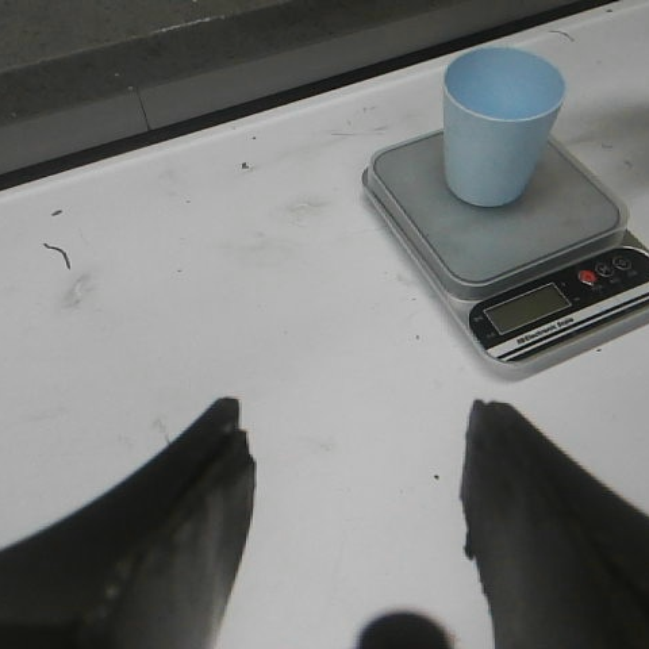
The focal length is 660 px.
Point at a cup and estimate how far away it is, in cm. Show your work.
Location: (503, 91)
Edge pixels: (504, 47), (504, 203)
Span in pixels = 203 − 47 = 156 px
Real span ≈ 9.9 cm
Depth = focal length × real span ÷ span in pixels = 660 × 9.9 ÷ 156 = 41.9 cm
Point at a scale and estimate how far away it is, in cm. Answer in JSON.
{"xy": [542, 276], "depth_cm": 43.7}
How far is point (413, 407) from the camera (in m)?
0.40
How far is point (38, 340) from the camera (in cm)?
43.5
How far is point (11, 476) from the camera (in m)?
0.38
